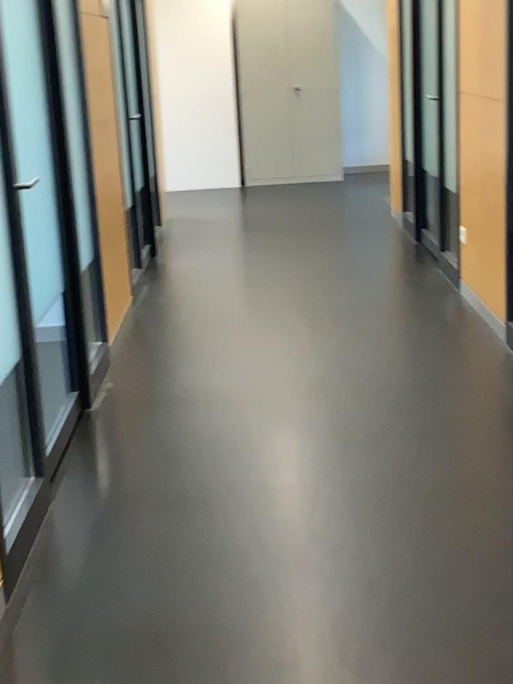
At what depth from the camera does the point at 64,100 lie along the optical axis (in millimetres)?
4117

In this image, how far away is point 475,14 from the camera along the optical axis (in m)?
4.80

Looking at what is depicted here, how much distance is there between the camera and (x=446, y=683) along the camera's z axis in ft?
7.86

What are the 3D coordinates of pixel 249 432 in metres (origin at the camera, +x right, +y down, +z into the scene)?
(-0.03, 0.33, 3.98)

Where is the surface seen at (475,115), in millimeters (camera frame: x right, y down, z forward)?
(1007, -1041, 4939)

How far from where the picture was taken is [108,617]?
2732 millimetres

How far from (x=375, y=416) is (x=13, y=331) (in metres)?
1.52

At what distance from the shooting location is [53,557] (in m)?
3.07

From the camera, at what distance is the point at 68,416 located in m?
4.09

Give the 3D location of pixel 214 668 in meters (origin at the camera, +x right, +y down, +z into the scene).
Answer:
(-0.10, 0.74, 2.49)

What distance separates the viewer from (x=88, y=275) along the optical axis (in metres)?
4.41

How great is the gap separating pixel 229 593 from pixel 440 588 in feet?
1.76

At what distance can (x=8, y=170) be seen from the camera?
10.9ft

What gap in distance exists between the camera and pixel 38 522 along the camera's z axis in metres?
3.27
